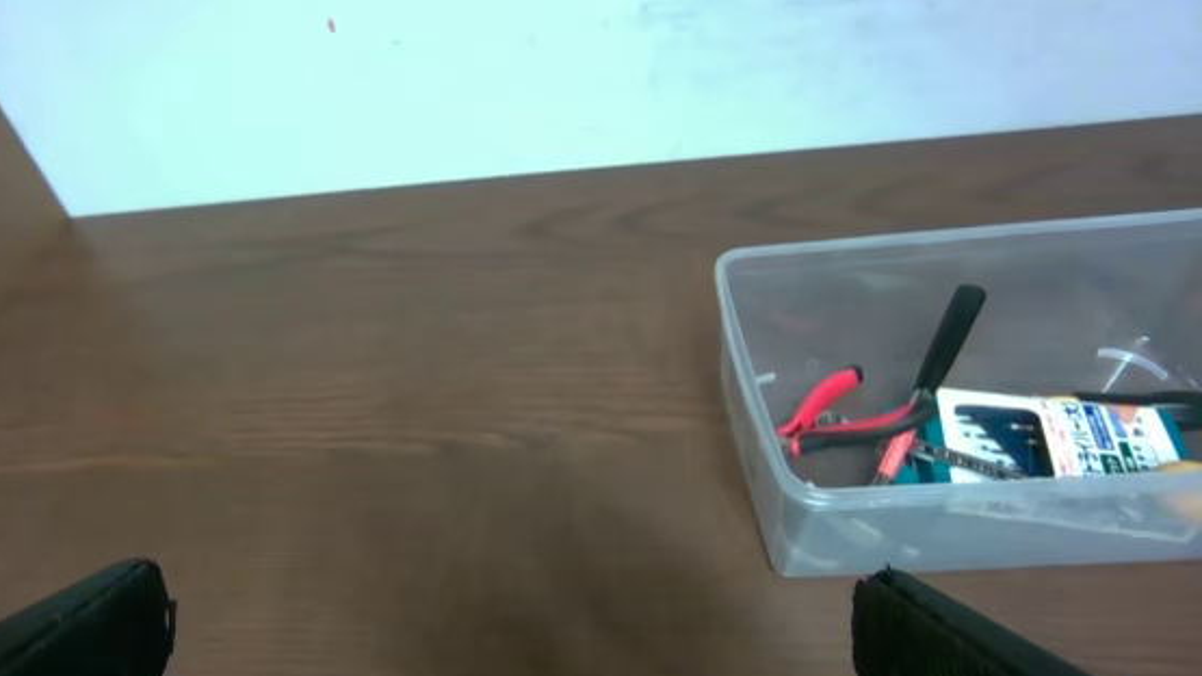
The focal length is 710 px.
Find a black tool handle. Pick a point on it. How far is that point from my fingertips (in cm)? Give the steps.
Where the fingertips would meet: at (506, 603), depth ≈ 9.5 cm
Black tool handle: at (964, 308), depth ≈ 42.5 cm
Ahead = object depth − fingertip depth = 42.5 − 9.5 = 33.0 cm
Right of the fingertips ≈ 27.5 cm
Down from the fingertips ≈ -6.2 cm
Straight-line distance = √(ahead² + right² + down²) = √(33.0² + 27.5² + (-6.2)²) = 43.4 cm
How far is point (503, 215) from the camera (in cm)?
67.7
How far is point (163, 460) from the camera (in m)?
0.50
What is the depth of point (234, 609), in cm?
41.2
